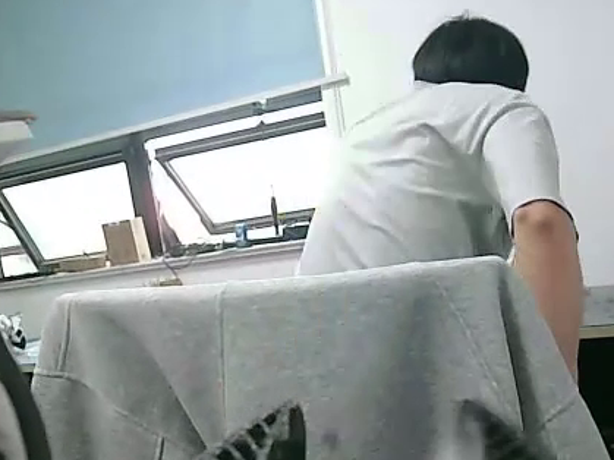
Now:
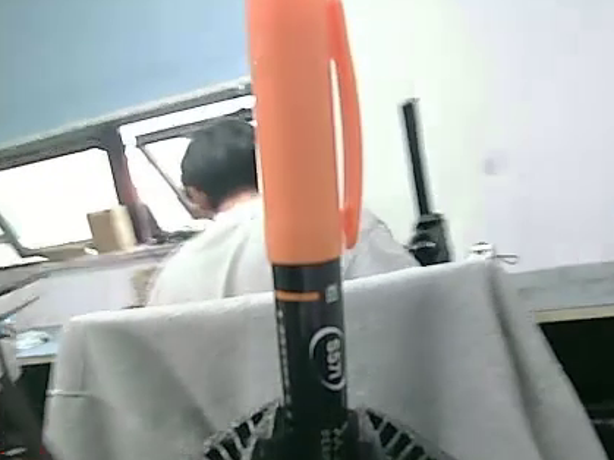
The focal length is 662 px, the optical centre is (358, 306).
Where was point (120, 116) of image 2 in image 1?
[143, 128]
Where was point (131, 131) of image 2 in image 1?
[152, 145]
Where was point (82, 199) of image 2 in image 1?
[100, 212]
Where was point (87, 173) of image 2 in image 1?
[107, 187]
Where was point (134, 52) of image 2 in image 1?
[157, 65]
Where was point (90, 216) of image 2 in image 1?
[105, 226]
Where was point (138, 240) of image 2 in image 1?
[153, 253]
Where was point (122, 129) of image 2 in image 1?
[143, 142]
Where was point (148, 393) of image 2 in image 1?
[132, 378]
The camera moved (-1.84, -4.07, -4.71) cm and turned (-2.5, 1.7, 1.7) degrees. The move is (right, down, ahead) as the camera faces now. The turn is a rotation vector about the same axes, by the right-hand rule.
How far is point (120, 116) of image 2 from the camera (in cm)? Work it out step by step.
Same point in image 1: (143, 128)
Lens distortion: small
Corrected for the turn = (143, 128) rotated by (2.5, -1.7, -1.7) degrees = (112, 102)
Shift in y = 102 − 116 = -14 px
Pixels from centre = 102 − 306 = -204 px
Depth = (focal length × move down − pixels from centre × move ahead) / shift = (662 × (-4.07) − (-204) × (-4.71)) / (-14) = (-2694.34 − 960.84) / (-14) = -3655.18 / (-14) = 261.1 cm
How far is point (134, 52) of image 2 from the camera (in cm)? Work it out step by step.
Same point in image 1: (157, 65)
Lens distortion: small
Corrected for the turn = (157, 65) rotated by (2.5, -1.7, -1.7) degrees = (124, 36)
Shift in y = 36 − 52 = -16 px
Pixels from centre = 36 − 306 = -270 px
Depth = (focal length × move down − pixels from centre × move ahead) / shift = (662 × (-4.07) − (-270) × (-4.71)) / (-16) = (-2694.34 − 1271.7) / (-16) = -3966.04 / (-16) = 247.9 cm
